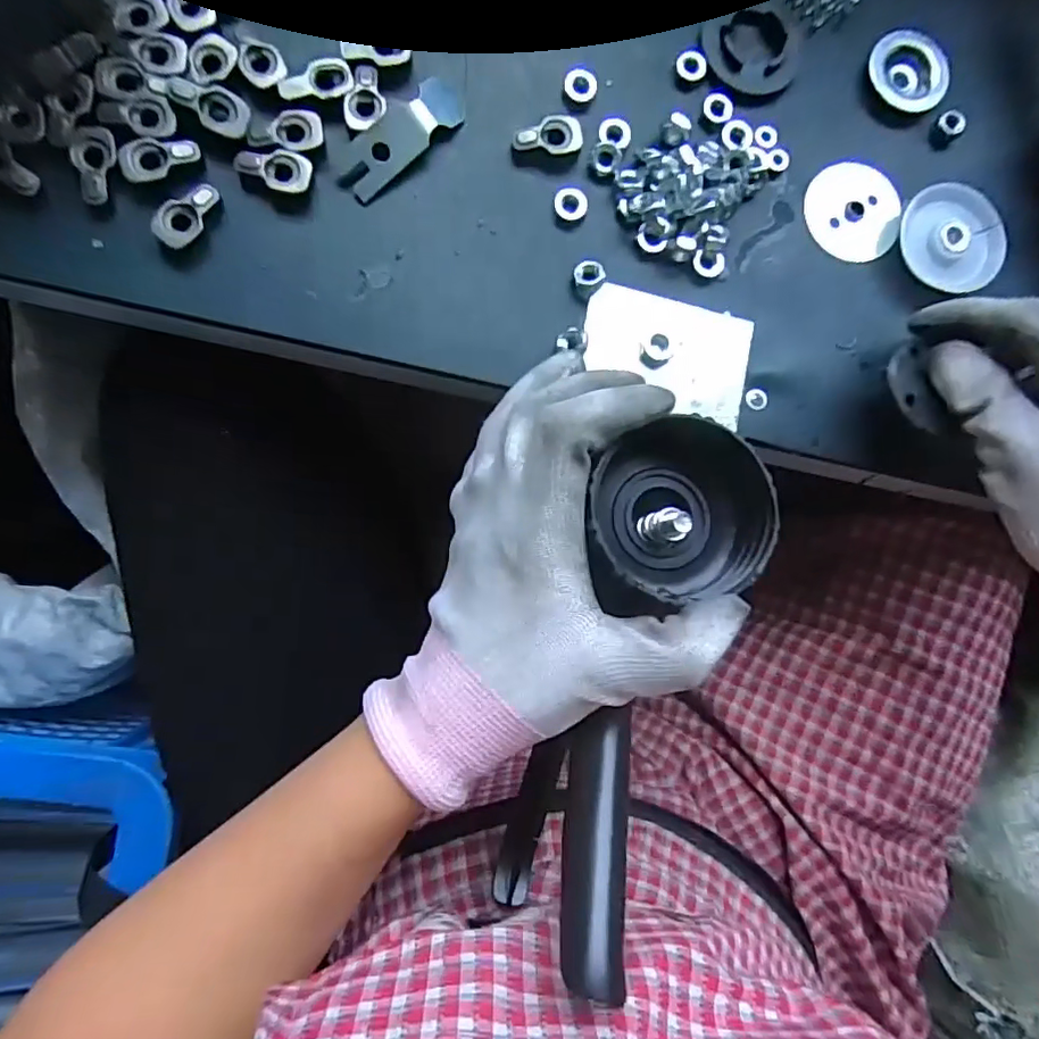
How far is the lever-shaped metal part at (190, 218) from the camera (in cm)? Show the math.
Edges: (156, 239), (219, 194)
Real size ~ 3.1 cm
Size in pixels = sqrt((219 - 156)**2 + (239 - 194)**2) = 77 px
Focal length ~ 630 px
Distance = focal length * real size / size in pixels = 630 * 3.1 / 77 = 25.4 cm
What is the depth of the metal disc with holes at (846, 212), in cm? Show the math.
Edges: (852, 161), (852, 263)
Real size ~ 4.7 cm
Size in pixels = 263 - 161 = 102 px
Distance = focal length * real size / size in pixels = 630 * 4.7 / 102 = 29.0 cm
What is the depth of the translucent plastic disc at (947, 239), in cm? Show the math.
Edges: (953, 182), (953, 295)
Real size ~ 5.2 cm
Size in pixels = 295 - 182 = 113 px
Distance = focal length * real size / size in pixels = 630 * 5.2 / 113 = 29.0 cm
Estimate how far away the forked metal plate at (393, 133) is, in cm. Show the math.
Edges: (342, 185), (454, 89)
Real size ~ 6.2 cm
Size in pixels = sqrt((454 - 342)**2 + (185 - 89)**2) = 148 px
Distance = focal length * real size / size in pixels = 630 * 6.2 / 148 = 26.4 cm
